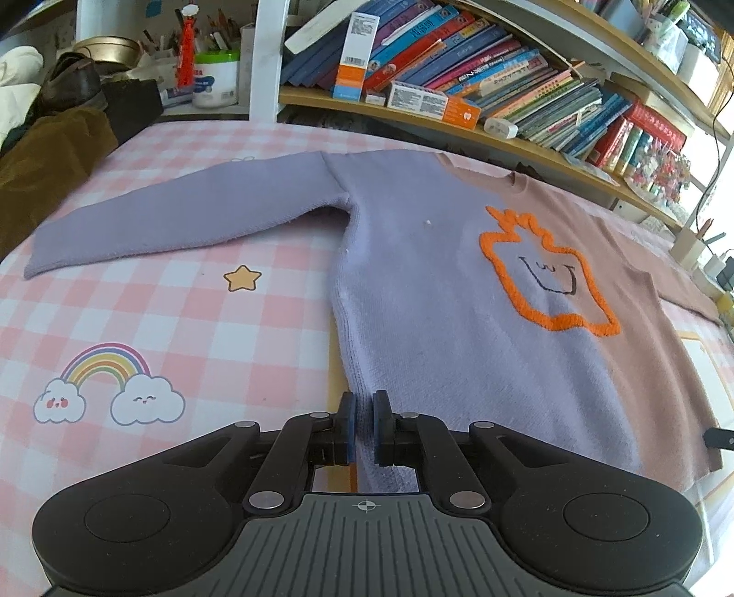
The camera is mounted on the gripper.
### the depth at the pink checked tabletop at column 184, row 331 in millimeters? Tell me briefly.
Roughly 182 millimeters.

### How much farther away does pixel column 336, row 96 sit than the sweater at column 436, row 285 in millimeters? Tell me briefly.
Pixel column 336, row 96 sits 194 millimeters further back.

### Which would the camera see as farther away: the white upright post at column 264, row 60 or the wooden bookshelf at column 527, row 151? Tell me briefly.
It would be the wooden bookshelf.

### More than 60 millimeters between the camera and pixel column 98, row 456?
Yes.

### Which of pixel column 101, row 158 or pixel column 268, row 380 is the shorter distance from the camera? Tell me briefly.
Pixel column 268, row 380, it seems.

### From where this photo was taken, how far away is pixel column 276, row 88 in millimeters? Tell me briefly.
402 millimeters, roughly.

